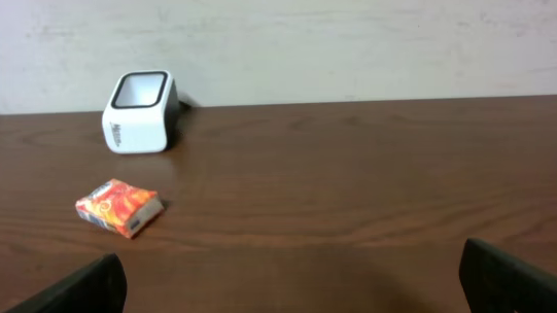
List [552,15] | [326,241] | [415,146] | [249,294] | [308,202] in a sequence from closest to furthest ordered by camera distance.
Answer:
1. [249,294]
2. [326,241]
3. [308,202]
4. [415,146]
5. [552,15]

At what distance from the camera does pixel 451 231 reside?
323 millimetres

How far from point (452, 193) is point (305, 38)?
0.332m

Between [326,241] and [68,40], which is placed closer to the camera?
[326,241]

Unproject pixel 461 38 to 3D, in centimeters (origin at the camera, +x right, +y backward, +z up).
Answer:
(30.2, -54.2, 19.5)

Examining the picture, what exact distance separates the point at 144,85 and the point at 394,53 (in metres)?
0.407

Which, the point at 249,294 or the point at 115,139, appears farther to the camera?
the point at 115,139

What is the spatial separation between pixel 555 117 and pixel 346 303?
0.492 m

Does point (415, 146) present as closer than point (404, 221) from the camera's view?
No

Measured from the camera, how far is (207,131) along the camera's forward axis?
0.535 metres

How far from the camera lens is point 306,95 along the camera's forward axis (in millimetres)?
603

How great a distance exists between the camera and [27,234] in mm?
355

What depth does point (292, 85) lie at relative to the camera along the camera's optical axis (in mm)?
594

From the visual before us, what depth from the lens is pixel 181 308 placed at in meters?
0.269

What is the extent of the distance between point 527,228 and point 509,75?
0.363 meters

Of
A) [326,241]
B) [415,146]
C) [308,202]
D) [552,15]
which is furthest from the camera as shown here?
[552,15]

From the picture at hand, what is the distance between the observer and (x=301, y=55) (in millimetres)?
565

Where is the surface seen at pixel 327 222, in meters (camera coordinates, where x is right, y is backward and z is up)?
(0.051, -0.345, -0.068)

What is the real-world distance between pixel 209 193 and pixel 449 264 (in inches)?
10.30

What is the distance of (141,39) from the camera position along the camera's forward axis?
0.560m

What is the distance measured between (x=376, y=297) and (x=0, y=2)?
69.3 centimetres

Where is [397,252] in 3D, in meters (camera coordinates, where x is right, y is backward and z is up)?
(0.110, -0.305, -0.088)

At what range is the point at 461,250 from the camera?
303 millimetres
